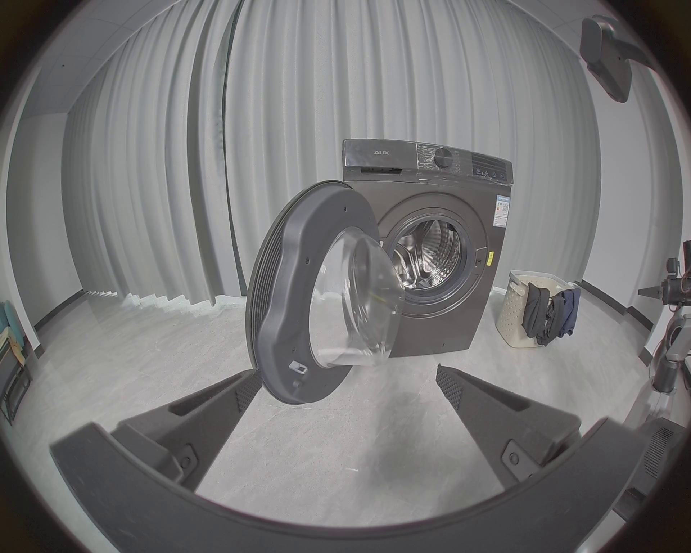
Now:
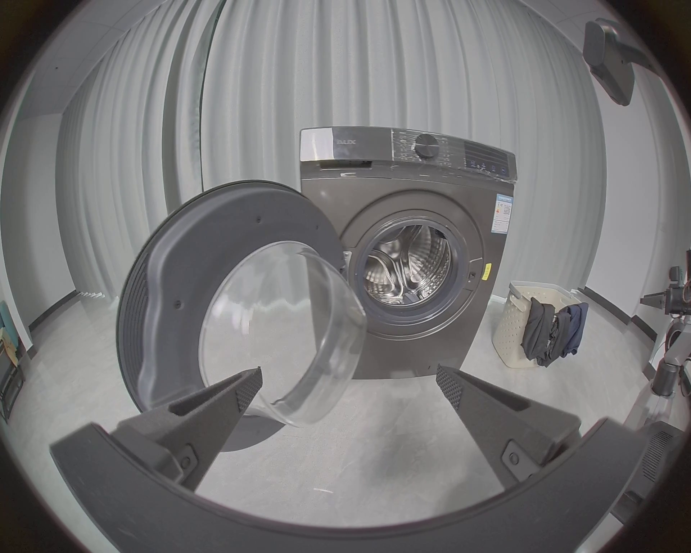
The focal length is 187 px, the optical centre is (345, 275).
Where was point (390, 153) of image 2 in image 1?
[415, 163]
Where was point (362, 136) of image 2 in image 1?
[394, 148]
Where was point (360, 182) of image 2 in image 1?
[391, 185]
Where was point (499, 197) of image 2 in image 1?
[499, 197]
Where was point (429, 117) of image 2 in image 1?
[437, 125]
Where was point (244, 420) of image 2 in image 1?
[320, 371]
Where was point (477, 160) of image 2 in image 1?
[481, 168]
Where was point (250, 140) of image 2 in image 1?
[273, 142]
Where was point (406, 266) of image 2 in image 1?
[420, 257]
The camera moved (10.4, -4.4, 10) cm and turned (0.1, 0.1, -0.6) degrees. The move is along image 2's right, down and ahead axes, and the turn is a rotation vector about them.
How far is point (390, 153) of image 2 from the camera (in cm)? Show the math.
Same point in image 1: (415, 163)
Lens distortion: too large to triangulate
Estimated depth ≈ 37.3 cm
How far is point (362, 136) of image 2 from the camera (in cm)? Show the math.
Same point in image 1: (394, 148)
Lens distortion: too large to triangulate
Estimated depth ≈ 36.5 cm
